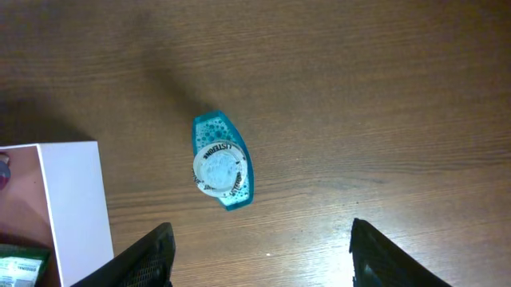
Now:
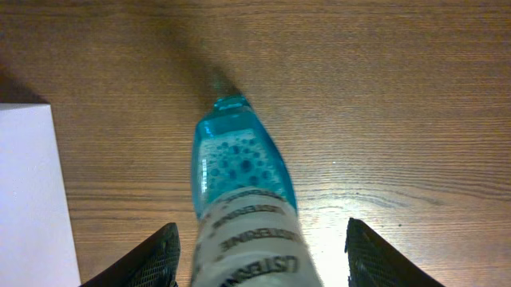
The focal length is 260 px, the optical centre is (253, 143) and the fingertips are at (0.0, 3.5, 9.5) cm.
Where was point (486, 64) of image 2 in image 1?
[387, 80]
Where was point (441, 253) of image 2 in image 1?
[396, 222]
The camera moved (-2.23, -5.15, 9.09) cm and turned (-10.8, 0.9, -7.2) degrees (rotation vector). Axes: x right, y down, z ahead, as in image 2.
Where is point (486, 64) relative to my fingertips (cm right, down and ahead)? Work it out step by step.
Match in image 1: (387, 80)
Lens distortion: small
Corrected for the turn = (387, 80) rotated by (10.8, -0.9, 7.2) degrees = (400, 44)
Disparity in x = 400 − 486 = -86 px
Pixels from centre = 400 − 253 = 147 px
Depth = (focal length × move right − pixels from centre × move ahead) ÷ disparity = (260 × (-2.23) − 147 × 9.09) ÷ (-86) = (-579.8 − 1336.23) ÷ (-86) = -1916.03 ÷ (-86) = 22.3 cm
Right of the camera ≈ 20.3 cm
Down from the camera ≈ -6.8 cm
From the fingertips = (right, down, depth) − fingertips = (20.3, -6.8, 22.3) − (0.0, 3.5, 9.5) = (20.3, -10.3, 12.8) cm
Would closing now pinch that exact spot? no
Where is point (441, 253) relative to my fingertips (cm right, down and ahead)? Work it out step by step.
Match in image 1: (396, 222)
Lens distortion: small
Corrected for the turn = (396, 222) rotated by (10.8, -0.9, 7.2) degrees = (377, 186)
Disparity in y = 186 − 253 = -67 px
Pixels from centre = 186 − 143 = 43 px
Depth = (focal length × move down − pixels from centre × move ahead) ÷ disparity = (260 × (-5.15) − 43 × 9.09) ÷ (-67) = (-1339 − 390.87) ÷ (-67) = -1729.87 ÷ (-67) = 25.8 cm
Right of the camera ≈ 19.0 cm
Down from the camera ≈ 11.1 cm
From the fingertips = (right, down, depth) − fingertips = (19.0, 11.1, 25.8) − (0.0, 3.5, 9.5) = (19.0, 7.6, 16.3) cm
Would closing now pinch that exact spot? no
